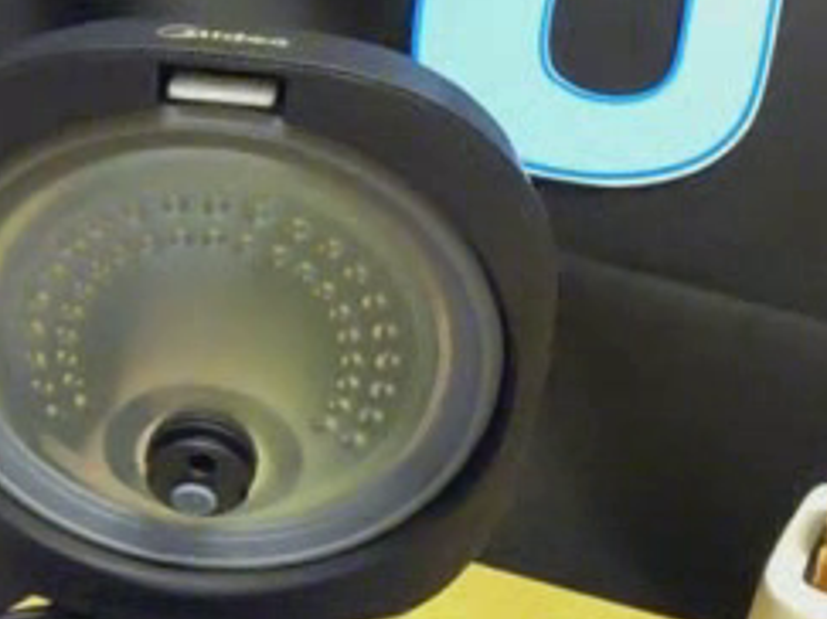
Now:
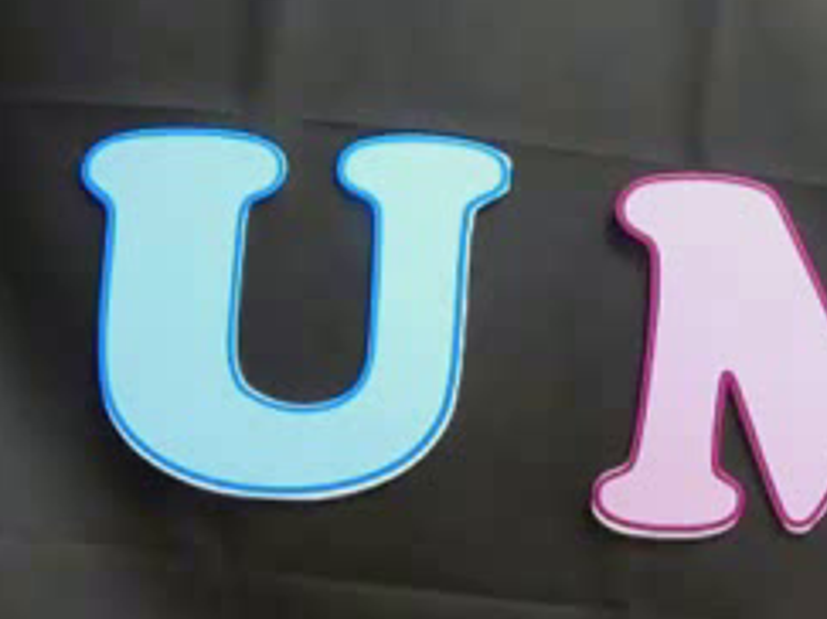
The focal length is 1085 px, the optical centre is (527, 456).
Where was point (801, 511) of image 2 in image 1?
out of view
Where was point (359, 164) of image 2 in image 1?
out of view
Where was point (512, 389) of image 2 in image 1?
[812, 112]
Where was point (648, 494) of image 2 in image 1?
out of view
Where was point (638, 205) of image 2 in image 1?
out of view
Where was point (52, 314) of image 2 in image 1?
out of view
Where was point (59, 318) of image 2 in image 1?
out of view
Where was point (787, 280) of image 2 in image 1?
out of view
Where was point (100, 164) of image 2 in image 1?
out of view
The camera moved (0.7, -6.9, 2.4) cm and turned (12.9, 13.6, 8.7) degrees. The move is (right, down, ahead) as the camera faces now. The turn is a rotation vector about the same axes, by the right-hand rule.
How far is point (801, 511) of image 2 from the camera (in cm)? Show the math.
Match in image 1: out of view, so can't triangulate
Depth by eye ≈ 78.5 cm
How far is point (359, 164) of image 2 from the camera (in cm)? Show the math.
Match in image 1: out of view, so can't triangulate
Depth by eye ≈ 79.7 cm
